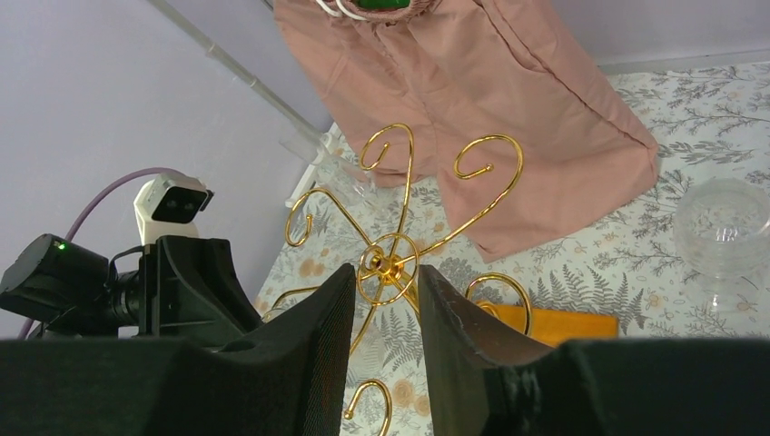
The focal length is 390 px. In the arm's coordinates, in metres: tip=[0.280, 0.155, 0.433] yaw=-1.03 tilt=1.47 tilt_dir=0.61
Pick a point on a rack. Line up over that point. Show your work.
Rack: pixel (390, 263)
Spot straight below the gripper: (604, 404)
Offset right in the picture ≈ -0.071 m
Offset up in the picture ≈ 0.067 m
Picture right, in the arm's axes = (cos(yaw), sin(yaw)) = (cos(-1.03), sin(-1.03)) = (0.515, -0.857)
Picture up, in the arm's axes = (-sin(yaw), cos(yaw)) = (0.857, 0.515)
Move = offset right · picture right + offset up · picture up = -0.071 · (0.515, -0.857) + 0.067 · (0.857, 0.515) = (0.021, 0.095) m
New position = tip + move = (0.280, 0.155) + (0.021, 0.095) = (0.301, 0.250) m
Distance to move = √(0.021² + 0.095²) = 0.097 m
Lined up before moving (within 0.02 m)? 0.097 ≥ 0.02, so no
